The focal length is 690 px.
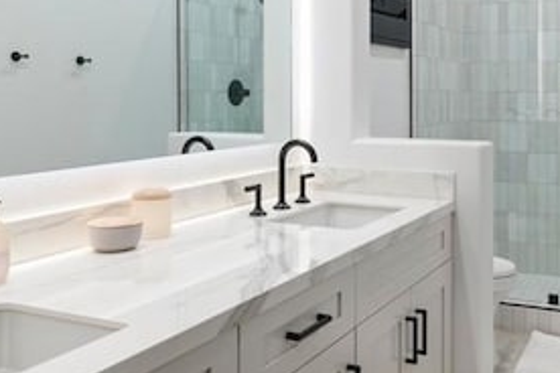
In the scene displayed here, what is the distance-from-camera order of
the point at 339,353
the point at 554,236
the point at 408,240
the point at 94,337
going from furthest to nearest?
the point at 554,236 → the point at 408,240 → the point at 339,353 → the point at 94,337

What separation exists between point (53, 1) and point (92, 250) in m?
0.59

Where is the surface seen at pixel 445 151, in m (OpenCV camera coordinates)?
(0.56, -0.12, 2.28)

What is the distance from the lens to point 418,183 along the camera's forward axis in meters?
2.31

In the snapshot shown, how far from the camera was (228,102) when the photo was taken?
2.32 meters

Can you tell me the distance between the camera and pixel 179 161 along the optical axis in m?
2.12

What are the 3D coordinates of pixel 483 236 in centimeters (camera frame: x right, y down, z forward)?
(69, 17, 229)

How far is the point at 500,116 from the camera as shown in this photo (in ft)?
12.5

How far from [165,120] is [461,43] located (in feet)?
7.59

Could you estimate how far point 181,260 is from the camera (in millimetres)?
1621

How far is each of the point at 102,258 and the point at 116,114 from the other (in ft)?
1.44

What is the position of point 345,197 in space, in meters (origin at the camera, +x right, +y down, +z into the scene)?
(0.23, 0.04, 2.37)

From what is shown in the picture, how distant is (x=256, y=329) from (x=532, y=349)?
7.23 feet

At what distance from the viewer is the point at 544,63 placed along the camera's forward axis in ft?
12.0

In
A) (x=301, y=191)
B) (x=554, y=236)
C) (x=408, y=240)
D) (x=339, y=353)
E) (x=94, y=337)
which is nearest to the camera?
(x=94, y=337)

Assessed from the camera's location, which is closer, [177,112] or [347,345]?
[347,345]

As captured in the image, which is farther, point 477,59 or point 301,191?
point 477,59

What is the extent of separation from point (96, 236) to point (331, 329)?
22.9 inches

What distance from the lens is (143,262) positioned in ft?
5.27

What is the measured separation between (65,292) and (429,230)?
1.10 m

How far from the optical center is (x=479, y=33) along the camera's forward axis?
3839 millimetres

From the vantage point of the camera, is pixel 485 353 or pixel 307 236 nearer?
pixel 307 236

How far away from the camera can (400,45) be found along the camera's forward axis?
124 inches
